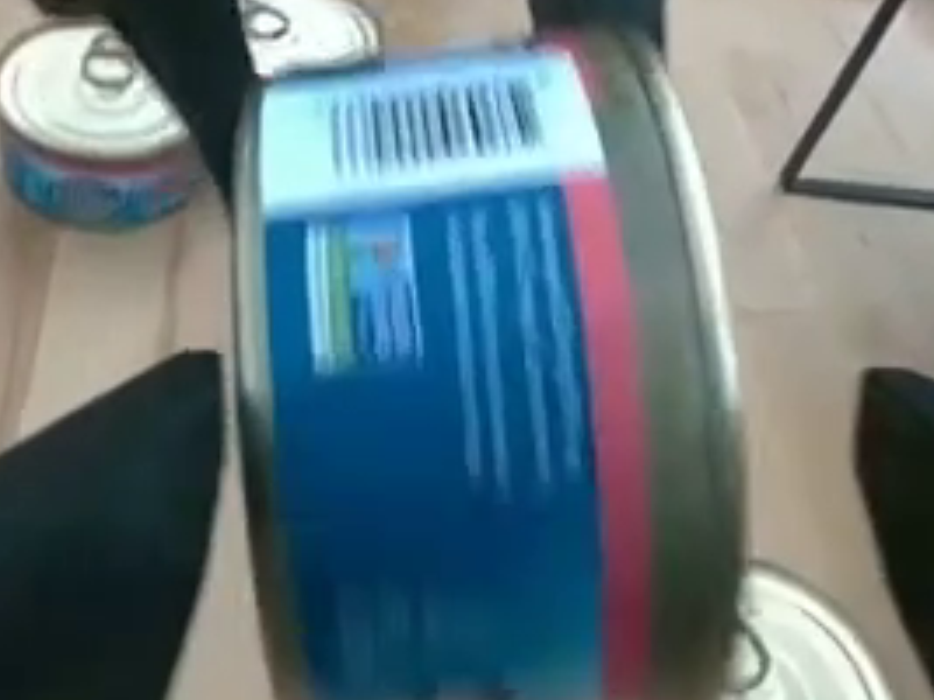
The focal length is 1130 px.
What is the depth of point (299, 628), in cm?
10.4
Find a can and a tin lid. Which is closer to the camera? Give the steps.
Can: pixel (491, 442), depth ≈ 10.0 cm
Tin lid: pixel (78, 96), depth ≈ 43.3 cm
Compare the depths: 10.0 < 43.3
Answer: can
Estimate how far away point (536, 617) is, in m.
0.102
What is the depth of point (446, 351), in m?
0.102
